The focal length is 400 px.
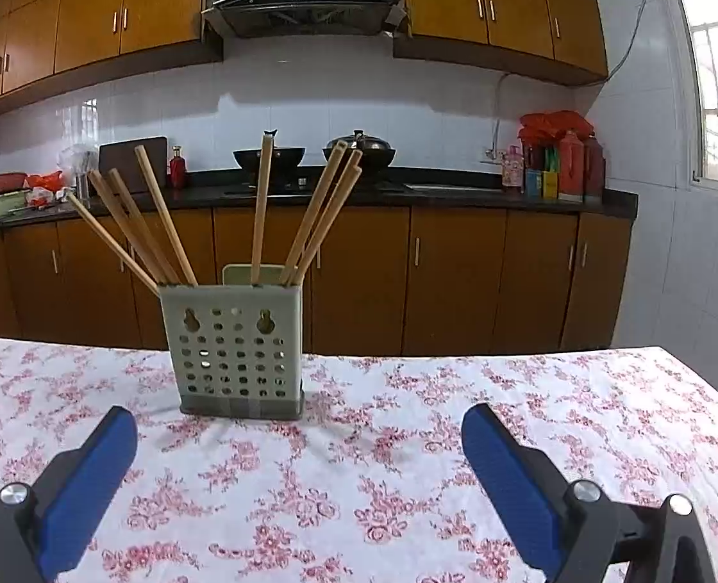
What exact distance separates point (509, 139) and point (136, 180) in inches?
79.62

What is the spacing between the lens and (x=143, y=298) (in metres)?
1.463

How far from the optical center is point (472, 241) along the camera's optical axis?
1527 millimetres

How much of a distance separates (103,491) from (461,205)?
60.27 inches

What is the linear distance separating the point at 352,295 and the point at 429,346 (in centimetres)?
40.7

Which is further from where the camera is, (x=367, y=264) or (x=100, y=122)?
(x=100, y=122)

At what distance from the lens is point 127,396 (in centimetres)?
37.4

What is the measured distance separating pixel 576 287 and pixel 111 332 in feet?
6.932

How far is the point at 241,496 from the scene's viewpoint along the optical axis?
0.876ft

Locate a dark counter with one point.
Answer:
[431,191]

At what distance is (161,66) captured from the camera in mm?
1609

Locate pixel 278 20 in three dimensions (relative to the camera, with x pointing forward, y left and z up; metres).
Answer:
(1.478, 0.320, 1.258)

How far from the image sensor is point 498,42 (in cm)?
146.9

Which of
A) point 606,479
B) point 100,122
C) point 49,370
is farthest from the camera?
point 100,122

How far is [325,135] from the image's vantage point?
187.4cm

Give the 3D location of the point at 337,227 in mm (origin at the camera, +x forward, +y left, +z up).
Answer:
(1464, 78, 239)

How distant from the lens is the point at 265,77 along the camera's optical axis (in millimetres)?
1755
